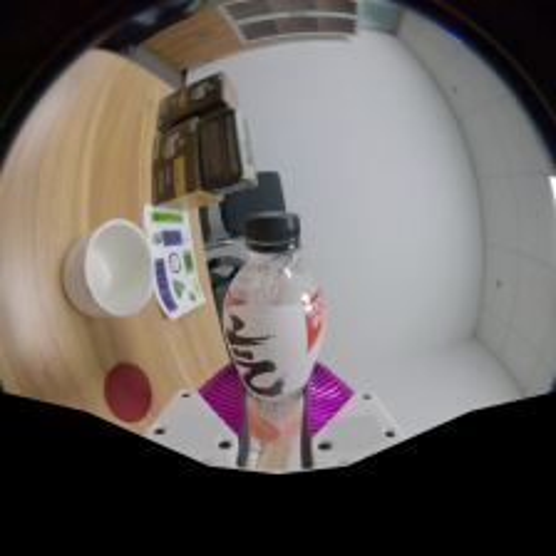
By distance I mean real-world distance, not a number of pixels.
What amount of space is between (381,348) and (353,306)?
48.2cm

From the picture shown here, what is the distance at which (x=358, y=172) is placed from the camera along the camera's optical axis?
1371mm

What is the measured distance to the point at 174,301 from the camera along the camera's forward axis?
352 mm

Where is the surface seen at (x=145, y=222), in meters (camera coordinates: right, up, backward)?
(-0.214, 0.089, -0.293)

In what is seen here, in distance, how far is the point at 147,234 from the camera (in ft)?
0.98

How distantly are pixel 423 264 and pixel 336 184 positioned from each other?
917mm

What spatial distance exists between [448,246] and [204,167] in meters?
1.85

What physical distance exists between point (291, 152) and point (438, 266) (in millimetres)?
1461

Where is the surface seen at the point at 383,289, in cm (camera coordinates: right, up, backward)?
(80.3, -9.1, -152.6)

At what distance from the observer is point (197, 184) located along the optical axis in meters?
0.29

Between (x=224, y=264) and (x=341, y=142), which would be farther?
(x=341, y=142)

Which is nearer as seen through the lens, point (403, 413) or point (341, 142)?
point (403, 413)

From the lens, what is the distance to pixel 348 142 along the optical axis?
1326mm

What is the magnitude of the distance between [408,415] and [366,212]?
4.828 feet

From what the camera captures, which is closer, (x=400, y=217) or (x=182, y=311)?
(x=182, y=311)

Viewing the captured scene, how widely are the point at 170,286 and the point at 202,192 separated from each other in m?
0.17

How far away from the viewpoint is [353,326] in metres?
1.62

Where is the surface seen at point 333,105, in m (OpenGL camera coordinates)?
(0.437, 1.354, -1.259)

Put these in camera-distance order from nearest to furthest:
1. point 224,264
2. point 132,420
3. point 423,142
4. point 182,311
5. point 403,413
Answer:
point 132,420 → point 182,311 → point 224,264 → point 403,413 → point 423,142

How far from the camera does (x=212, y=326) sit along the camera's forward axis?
0.48m

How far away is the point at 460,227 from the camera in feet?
4.26

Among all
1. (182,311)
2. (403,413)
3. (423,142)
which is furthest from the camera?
(423,142)

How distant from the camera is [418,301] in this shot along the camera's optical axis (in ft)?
4.92
